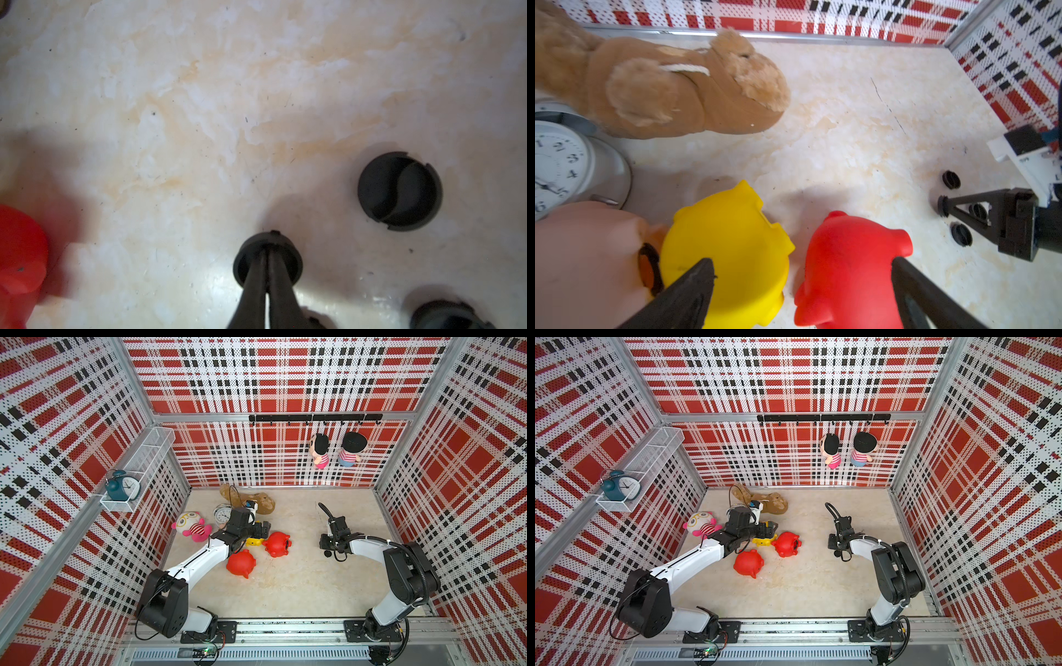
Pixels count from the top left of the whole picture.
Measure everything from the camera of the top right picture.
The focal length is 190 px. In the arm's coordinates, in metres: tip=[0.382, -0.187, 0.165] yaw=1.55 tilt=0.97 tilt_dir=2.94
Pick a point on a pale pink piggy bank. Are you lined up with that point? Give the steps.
Pale pink piggy bank: at (583, 250)
Spot straight below the gripper: (780, 266)
Error right in the image ~ -0.131 m
Error up in the image ~ 0.009 m
Image right, in the arm's axes = (cos(yaw), sin(yaw)) = (cos(1.55), sin(1.55)) = (0.021, 1.000)
Image up, in the arm's axes = (-sin(yaw), cos(yaw)) = (-1.000, 0.021)
Move = error right * image right + error up * image up = -0.131 * (0.021, 1.000) + 0.009 * (-1.000, 0.021) = (-0.012, -0.131) m
Goal = tip + move = (0.382, -0.187) + (-0.012, -0.131) = (0.370, -0.318) m
Length of the move = sqrt((-0.012)**2 + (-0.131)**2) = 0.132 m
Lined up (within 0.02 m)? 0.132 >= 0.02, so no
